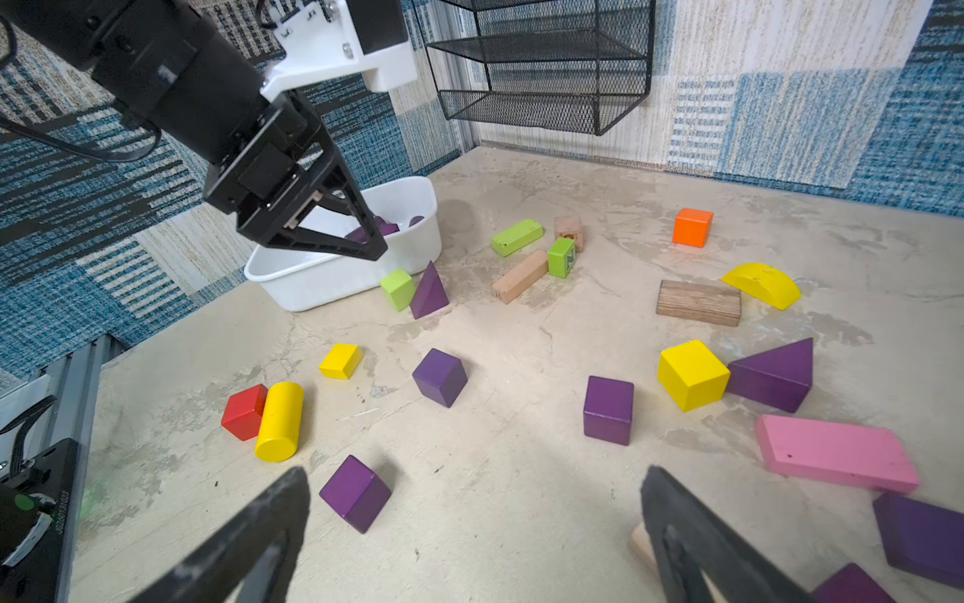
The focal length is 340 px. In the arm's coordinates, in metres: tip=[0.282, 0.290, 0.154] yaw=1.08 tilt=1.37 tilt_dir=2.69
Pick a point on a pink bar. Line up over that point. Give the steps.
Pink bar: pixel (851, 455)
Going straight down, the gripper lands: below the image
Error right in the image ≈ 0.186 m
Error up in the image ≈ 0.055 m
Image right, in the arm's axes = (cos(yaw), sin(yaw)) = (cos(1.08), sin(1.08)) = (0.471, 0.882)
Image up, in the arm's axes = (-sin(yaw), cos(yaw)) = (-0.882, 0.471)
Move = error right × image right + error up × image up = 0.186 × (0.471, 0.882) + 0.055 × (-0.882, 0.471) = (0.039, 0.190) m
New position = tip + move = (0.282, 0.290) + (0.039, 0.190) = (0.321, 0.480) m
Length of the move = √(0.039² + 0.190²) = 0.194 m
Already lined up (within 0.02 m)? 0.194 ≥ 0.02, so no
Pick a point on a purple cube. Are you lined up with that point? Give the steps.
Purple cube: pixel (353, 493)
Going straight down, the gripper lands: below the image
Error right in the image ≈ -0.108 m
Error up in the image ≈ 0.057 m
Image right, in the arm's axes = (cos(yaw), sin(yaw)) = (cos(1.08), sin(1.08)) = (0.471, 0.882)
Image up, in the arm's axes = (-sin(yaw), cos(yaw)) = (-0.882, 0.471)
Move = error right × image right + error up × image up = -0.108 × (0.471, 0.882) + 0.057 × (-0.882, 0.471) = (-0.101, -0.068) m
New position = tip + move = (0.282, 0.290) + (-0.101, -0.068) = (0.181, 0.222) m
Length of the move = √((-0.101)² + (-0.068)²) = 0.122 m
Lined up (within 0.02 m)? 0.122 ≥ 0.02, so no
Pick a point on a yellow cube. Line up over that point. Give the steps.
Yellow cube: pixel (694, 375)
Going straight down, the gripper lands: below the image
Error right in the image ≈ 0.124 m
Error up in the image ≈ 0.105 m
Image right, in the arm's axes = (cos(yaw), sin(yaw)) = (cos(1.08), sin(1.08)) = (0.471, 0.882)
Image up, in the arm's axes = (-sin(yaw), cos(yaw)) = (-0.882, 0.471)
Move = error right × image right + error up × image up = 0.124 × (0.471, 0.882) + 0.105 × (-0.882, 0.471) = (-0.034, 0.159) m
New position = tip + move = (0.282, 0.290) + (-0.034, 0.159) = (0.248, 0.449) m
Length of the move = √((-0.034)² + 0.159²) = 0.163 m
Already lined up (within 0.02 m)? 0.163 ≥ 0.02, so no
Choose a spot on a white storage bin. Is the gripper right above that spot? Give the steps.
White storage bin: pixel (306, 279)
Going straight down, the gripper lands: below the image
Error right in the image ≈ -0.224 m
Error up in the image ≈ 0.279 m
Image right, in the arm's axes = (cos(yaw), sin(yaw)) = (cos(1.08), sin(1.08)) = (0.471, 0.882)
Image up, in the arm's axes = (-sin(yaw), cos(yaw)) = (-0.882, 0.471)
Move = error right × image right + error up × image up = -0.224 × (0.471, 0.882) + 0.279 × (-0.882, 0.471) = (-0.352, -0.066) m
New position = tip + move = (0.282, 0.290) + (-0.352, -0.066) = (-0.070, 0.224) m
Length of the move = √((-0.352)² + (-0.066)²) = 0.358 m
Lined up (within 0.02 m)? 0.358 ≥ 0.02, so no
